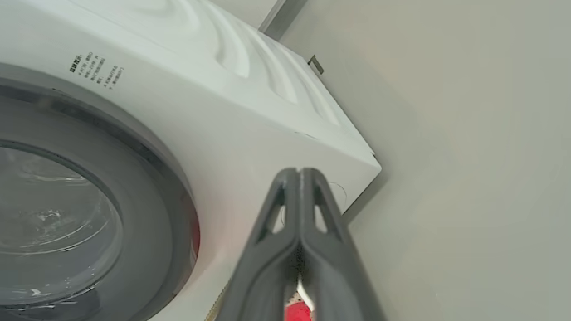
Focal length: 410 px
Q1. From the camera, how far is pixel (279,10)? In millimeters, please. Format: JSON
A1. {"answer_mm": 1046}

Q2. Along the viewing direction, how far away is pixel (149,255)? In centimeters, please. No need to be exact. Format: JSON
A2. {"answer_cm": 54}

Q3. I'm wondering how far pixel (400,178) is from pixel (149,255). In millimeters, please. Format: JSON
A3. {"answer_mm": 402}

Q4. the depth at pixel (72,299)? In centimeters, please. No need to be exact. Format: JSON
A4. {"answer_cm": 60}

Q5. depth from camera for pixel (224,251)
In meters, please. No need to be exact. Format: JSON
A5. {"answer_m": 0.58}

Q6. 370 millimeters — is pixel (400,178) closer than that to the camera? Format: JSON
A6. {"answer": false}

